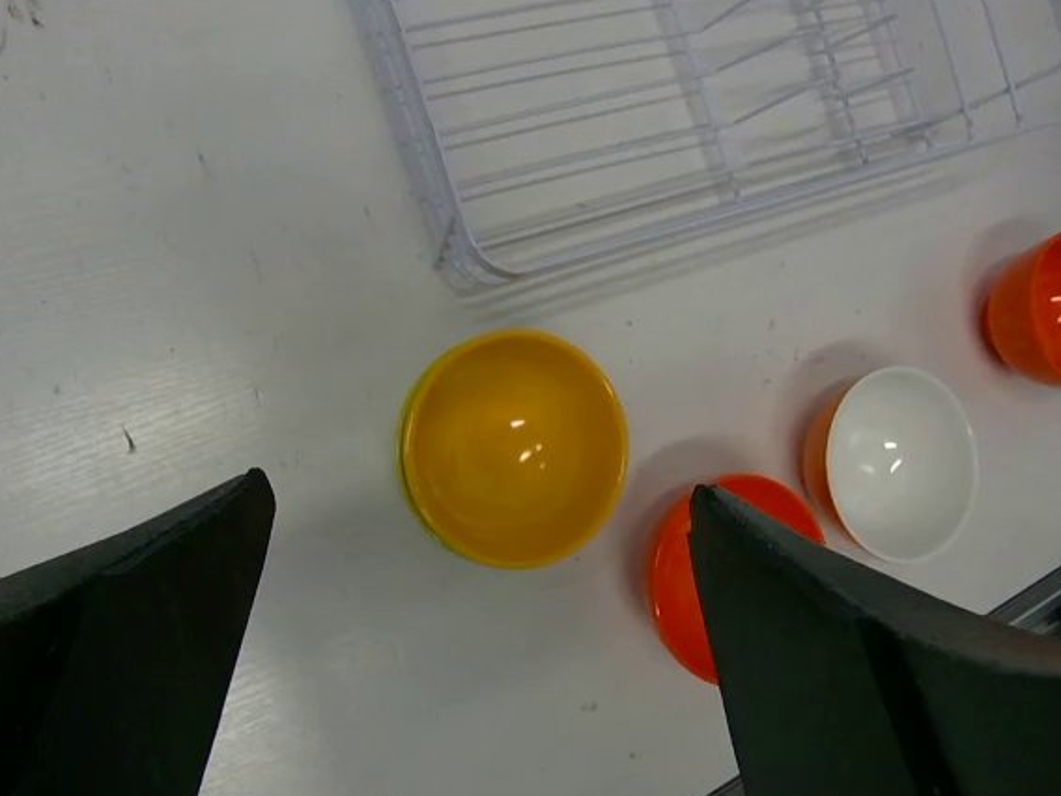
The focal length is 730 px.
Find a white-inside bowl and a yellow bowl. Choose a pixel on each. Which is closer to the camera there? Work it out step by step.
White-inside bowl: pixel (903, 462), depth ≈ 47.7 cm
Yellow bowl: pixel (512, 447), depth ≈ 38.3 cm
Compare the depths: 38.3 < 47.7
Closer to the camera: yellow bowl
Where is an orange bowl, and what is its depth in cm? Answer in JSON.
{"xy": [673, 597], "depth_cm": 40.2}
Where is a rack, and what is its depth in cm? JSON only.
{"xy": [591, 107], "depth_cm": 44.3}
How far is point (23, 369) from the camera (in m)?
0.338
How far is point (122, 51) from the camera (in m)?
0.361
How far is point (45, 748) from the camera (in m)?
0.079
